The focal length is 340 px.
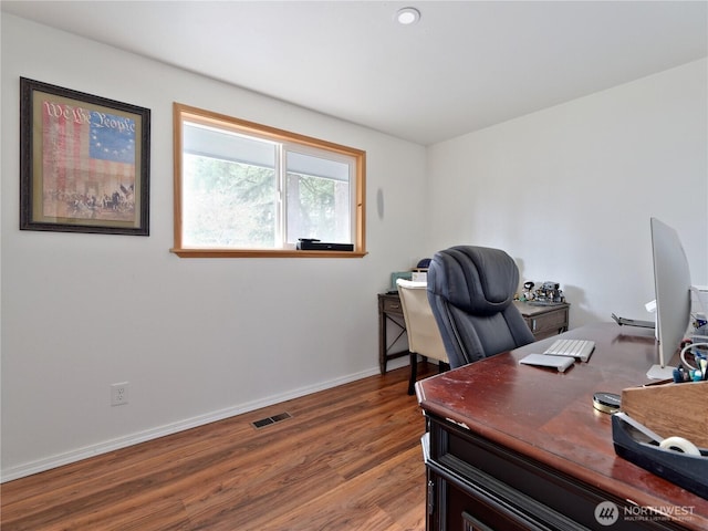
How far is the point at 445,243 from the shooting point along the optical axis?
3.47 m

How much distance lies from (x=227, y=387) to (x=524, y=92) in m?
2.96

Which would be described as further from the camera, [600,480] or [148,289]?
[148,289]

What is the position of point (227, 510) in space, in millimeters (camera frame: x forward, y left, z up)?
(1492, 554, -1072)

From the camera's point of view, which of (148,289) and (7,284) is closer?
(7,284)

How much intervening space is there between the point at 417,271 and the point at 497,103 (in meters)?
1.54

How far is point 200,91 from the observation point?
2.23 m

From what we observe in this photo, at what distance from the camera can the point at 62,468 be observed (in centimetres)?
178

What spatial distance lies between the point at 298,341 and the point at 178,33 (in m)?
2.08

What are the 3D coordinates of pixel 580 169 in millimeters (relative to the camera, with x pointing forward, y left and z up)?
(2545, -1689, 714)

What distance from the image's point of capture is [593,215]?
2.49 meters

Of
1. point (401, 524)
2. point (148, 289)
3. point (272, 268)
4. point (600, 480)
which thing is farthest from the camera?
point (272, 268)

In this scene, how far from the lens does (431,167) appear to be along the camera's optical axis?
361 centimetres

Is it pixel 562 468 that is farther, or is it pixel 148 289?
pixel 148 289

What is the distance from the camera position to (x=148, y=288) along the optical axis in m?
2.06

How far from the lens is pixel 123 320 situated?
197 centimetres

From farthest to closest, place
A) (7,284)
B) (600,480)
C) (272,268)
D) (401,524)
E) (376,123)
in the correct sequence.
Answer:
(376,123) > (272,268) > (7,284) > (401,524) > (600,480)

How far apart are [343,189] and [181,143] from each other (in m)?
1.37

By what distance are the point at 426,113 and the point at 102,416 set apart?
3.04 meters

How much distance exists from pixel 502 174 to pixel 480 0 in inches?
65.9

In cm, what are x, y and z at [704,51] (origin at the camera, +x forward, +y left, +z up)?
(197, -202, 124)

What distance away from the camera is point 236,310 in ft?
7.85

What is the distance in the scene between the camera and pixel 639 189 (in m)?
2.28
